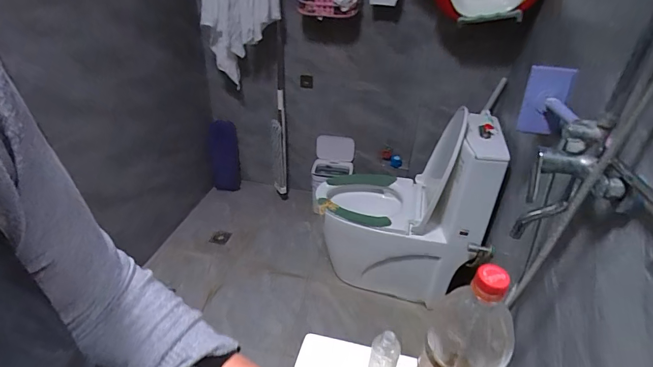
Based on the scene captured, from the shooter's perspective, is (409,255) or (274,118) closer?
(409,255)

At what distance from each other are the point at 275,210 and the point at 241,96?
667 millimetres

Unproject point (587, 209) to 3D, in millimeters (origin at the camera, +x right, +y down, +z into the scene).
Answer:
(500, 50, 710)

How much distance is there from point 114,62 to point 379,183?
1176mm

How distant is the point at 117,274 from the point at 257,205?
1830 mm

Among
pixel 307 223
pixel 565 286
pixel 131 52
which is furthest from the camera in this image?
pixel 307 223

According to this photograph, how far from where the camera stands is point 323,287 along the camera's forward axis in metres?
1.74

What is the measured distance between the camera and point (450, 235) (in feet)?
4.63

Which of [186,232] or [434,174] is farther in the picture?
[186,232]

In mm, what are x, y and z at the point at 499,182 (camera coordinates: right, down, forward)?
(588, -4, 1262)

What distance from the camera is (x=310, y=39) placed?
164.8 cm

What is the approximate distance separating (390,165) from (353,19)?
786 mm

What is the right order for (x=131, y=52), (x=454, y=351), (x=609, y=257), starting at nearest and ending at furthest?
(x=454, y=351)
(x=609, y=257)
(x=131, y=52)

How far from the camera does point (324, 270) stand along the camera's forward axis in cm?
181.1

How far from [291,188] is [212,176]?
454 millimetres

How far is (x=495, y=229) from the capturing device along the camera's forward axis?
52.19 inches

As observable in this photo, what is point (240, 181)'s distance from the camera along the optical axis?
2228 mm

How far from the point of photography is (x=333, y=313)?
157.5 centimetres

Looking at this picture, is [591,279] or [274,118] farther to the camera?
[274,118]

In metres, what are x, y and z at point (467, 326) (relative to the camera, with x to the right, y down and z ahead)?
(0.141, 0.143, 0.372)

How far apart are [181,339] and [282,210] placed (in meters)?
1.81

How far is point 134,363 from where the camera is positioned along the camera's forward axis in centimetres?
32.8

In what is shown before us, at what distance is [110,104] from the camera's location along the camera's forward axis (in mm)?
1400
